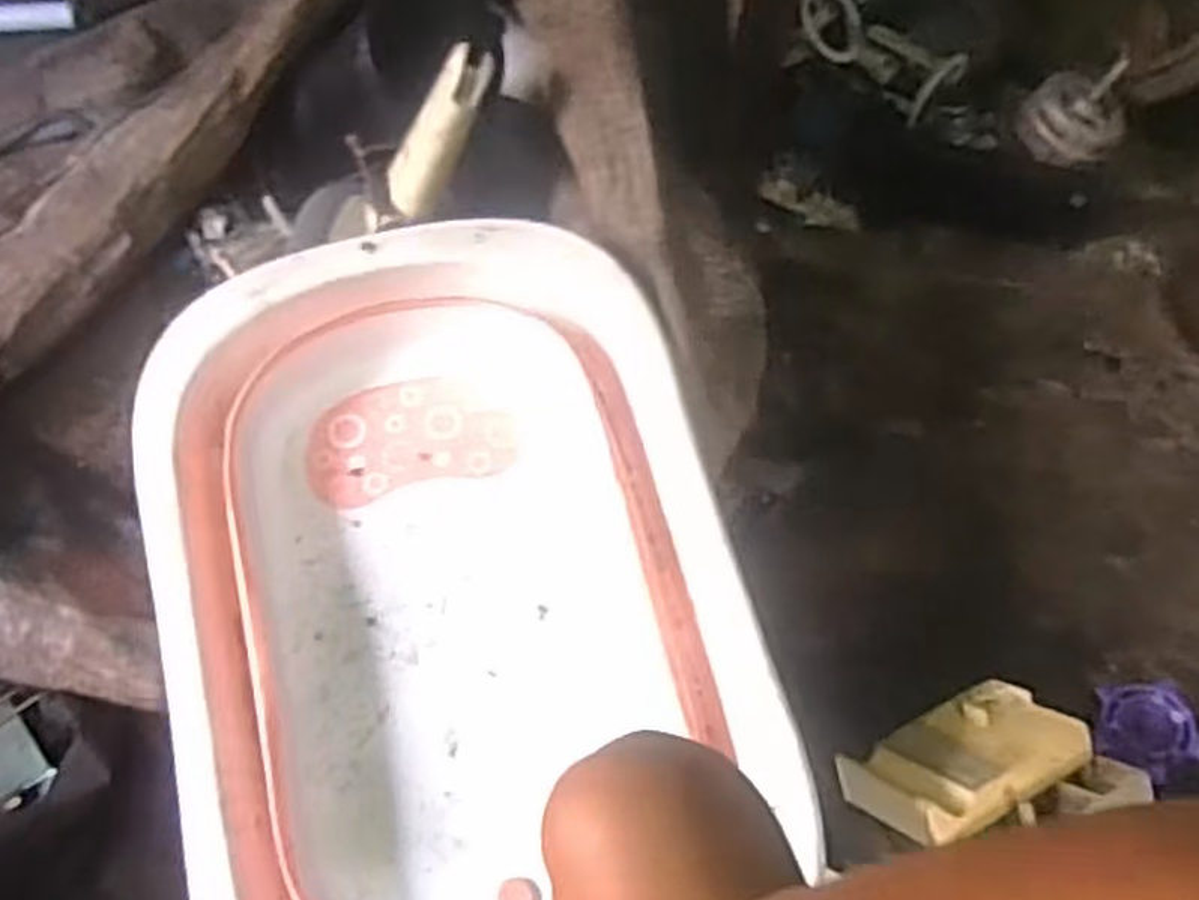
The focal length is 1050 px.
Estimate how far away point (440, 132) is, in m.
1.062
